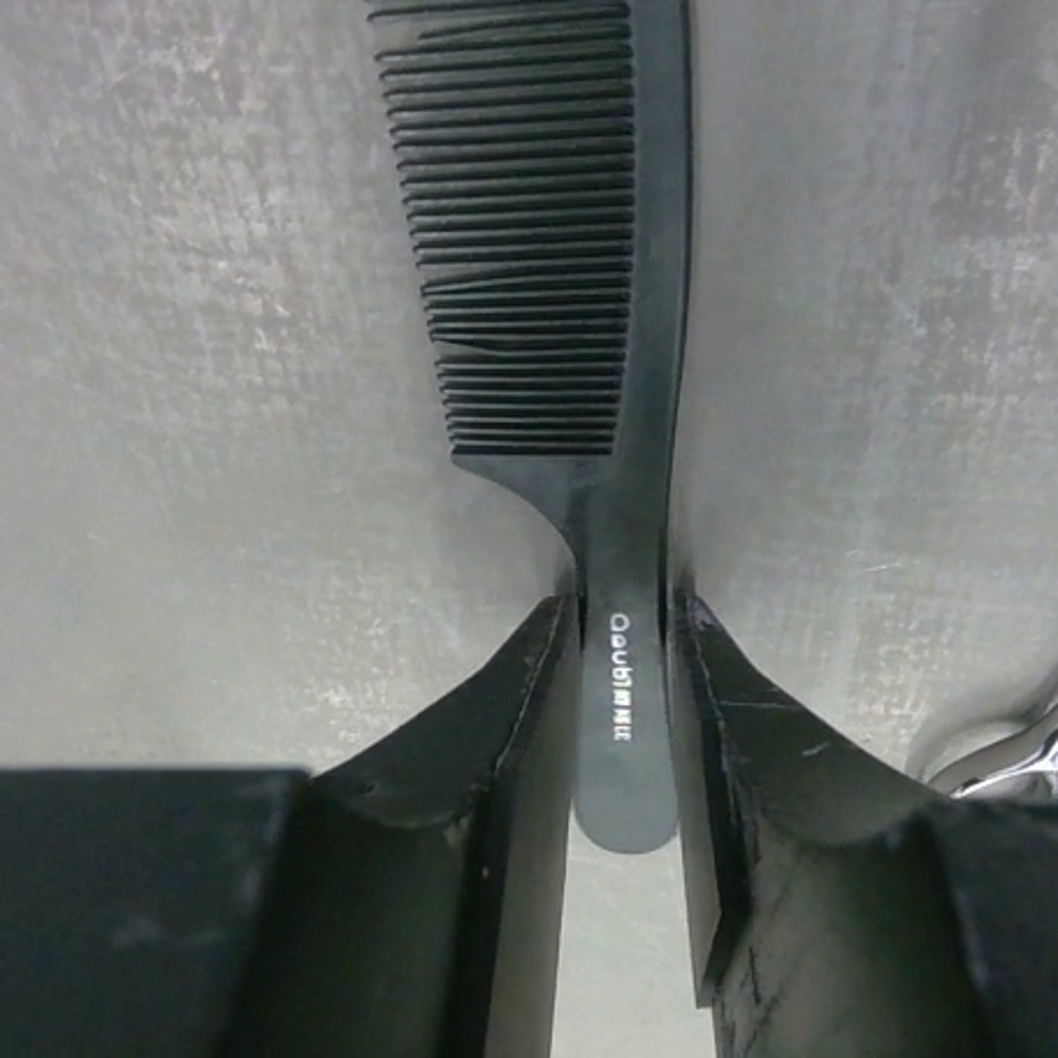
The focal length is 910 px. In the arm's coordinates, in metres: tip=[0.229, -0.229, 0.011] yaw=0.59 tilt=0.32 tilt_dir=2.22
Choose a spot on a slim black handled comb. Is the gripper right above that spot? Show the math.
Slim black handled comb: pixel (534, 61)
Spot straight below the gripper: (620, 619)
Gap right in the image: about -0.009 m
Gap up in the image: about 0.084 m
Image right, in the arm's axes = (cos(yaw), sin(yaw)) = (cos(0.59), sin(0.59)) = (0.831, 0.556)
Image up, in the arm's axes = (-sin(yaw), cos(yaw)) = (-0.556, 0.831)
Move = gap right * image right + gap up * image up = -0.009 * (0.831, 0.556) + 0.084 * (-0.556, 0.831) = (-0.054, 0.065) m
Goal = tip + move = (0.229, -0.229) + (-0.054, 0.065) = (0.175, -0.164) m
Distance to move = sqrt((-0.054)^2 + 0.065^2) = 0.085 m
Lined up (within 0.02 m)? 0.085 >= 0.02, so no
